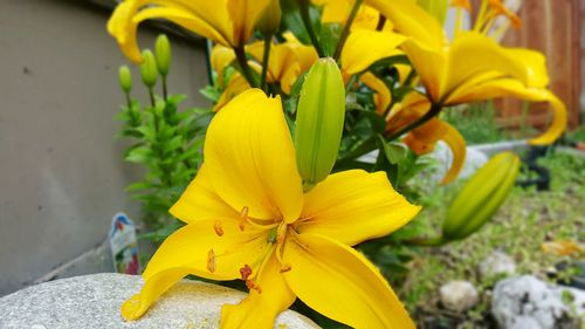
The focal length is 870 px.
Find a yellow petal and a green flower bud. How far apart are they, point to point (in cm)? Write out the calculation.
Yellow petal: at (197, 259), depth ≈ 51.5 cm
Green flower bud: at (319, 121), depth ≈ 48.1 cm
Difference across the image ≈ 10.8 cm
Depth difference = 51.5 - 48.1 = 3.4 cm
Total distance = sqrt(difference across the image^2 + depth difference^2) = sqrt(10.8^2 + 3.4^2) = 11.3 cm
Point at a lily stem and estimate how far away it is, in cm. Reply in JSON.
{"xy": [266, 61], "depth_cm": 61.2}
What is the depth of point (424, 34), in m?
0.561
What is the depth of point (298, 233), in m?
0.518
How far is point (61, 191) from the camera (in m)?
0.910
